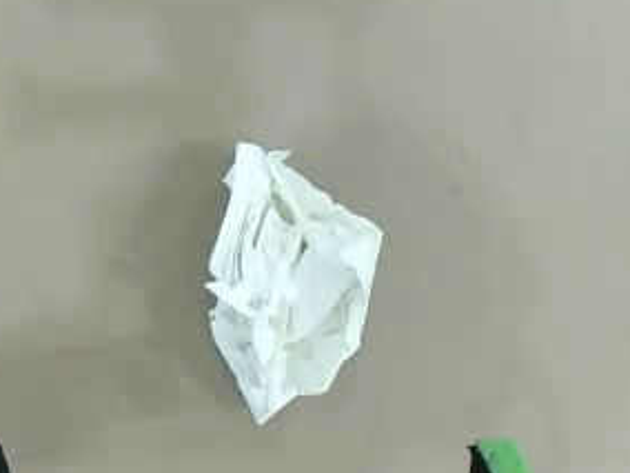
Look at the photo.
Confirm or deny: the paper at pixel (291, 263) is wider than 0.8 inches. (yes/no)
Yes
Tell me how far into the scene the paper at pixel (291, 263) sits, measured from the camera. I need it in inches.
7.3
